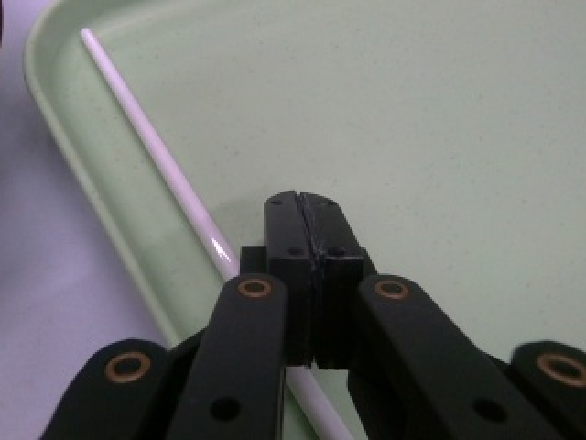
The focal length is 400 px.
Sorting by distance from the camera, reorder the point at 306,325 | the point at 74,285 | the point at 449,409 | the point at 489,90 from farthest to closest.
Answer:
the point at 489,90, the point at 74,285, the point at 306,325, the point at 449,409

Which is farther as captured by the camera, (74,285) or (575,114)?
(575,114)

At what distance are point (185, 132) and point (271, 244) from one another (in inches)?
2.32

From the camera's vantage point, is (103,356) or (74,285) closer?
(103,356)

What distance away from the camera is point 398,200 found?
0.415ft

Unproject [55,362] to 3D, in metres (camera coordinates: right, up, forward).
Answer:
(-0.059, -0.035, 0.093)

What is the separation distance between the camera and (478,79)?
15.1 centimetres

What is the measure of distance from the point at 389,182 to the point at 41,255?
0.10 metres

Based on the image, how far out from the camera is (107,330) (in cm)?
9.8

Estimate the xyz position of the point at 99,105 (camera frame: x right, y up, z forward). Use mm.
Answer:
(-60, 36, 118)

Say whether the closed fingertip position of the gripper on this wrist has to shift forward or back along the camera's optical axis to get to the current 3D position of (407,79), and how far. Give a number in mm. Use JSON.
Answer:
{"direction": "forward", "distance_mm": 33}

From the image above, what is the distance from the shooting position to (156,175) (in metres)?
0.11

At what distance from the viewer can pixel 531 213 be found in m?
0.13

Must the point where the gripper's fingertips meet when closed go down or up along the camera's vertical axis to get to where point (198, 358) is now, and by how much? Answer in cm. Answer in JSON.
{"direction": "down", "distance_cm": 1.7}

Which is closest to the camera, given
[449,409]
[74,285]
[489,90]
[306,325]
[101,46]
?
[449,409]

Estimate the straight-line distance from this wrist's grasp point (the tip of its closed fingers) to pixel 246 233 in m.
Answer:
0.01

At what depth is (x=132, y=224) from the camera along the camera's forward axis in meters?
0.11

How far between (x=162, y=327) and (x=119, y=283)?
0.68 inches

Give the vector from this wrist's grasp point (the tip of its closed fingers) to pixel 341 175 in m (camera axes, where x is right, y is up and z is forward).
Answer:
(0.015, 0.016, 0.014)

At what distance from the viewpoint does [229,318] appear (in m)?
0.06

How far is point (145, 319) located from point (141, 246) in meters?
0.02

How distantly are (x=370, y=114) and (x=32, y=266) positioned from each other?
0.11 meters

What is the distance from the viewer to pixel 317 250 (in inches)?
3.15

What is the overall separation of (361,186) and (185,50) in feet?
0.24

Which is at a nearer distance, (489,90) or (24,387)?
(24,387)

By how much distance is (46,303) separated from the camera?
0.10m

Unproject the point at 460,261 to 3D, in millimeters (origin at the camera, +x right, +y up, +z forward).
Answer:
(50, -12, 123)
